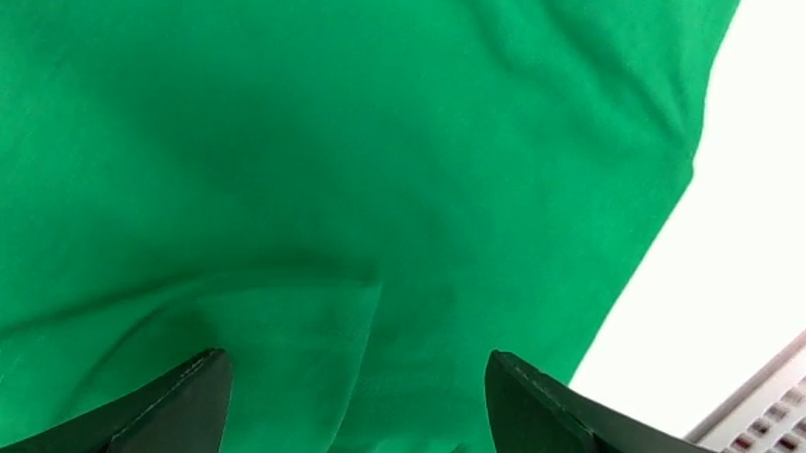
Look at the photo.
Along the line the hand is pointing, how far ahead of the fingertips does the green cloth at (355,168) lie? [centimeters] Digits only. 3.6
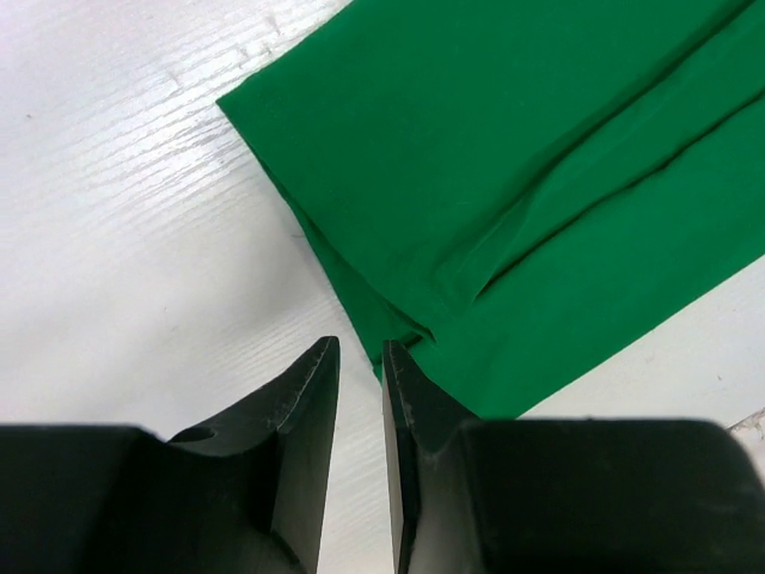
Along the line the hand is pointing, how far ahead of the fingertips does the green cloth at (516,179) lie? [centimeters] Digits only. 10.4
